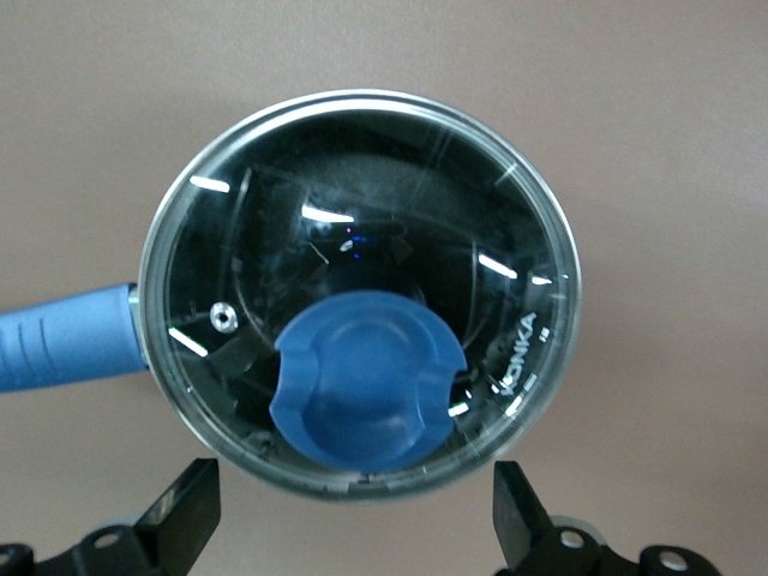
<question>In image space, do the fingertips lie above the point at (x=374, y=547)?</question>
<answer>yes</answer>
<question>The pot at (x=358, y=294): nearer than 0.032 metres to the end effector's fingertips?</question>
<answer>no</answer>
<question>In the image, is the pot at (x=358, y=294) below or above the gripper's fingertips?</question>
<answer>above</answer>
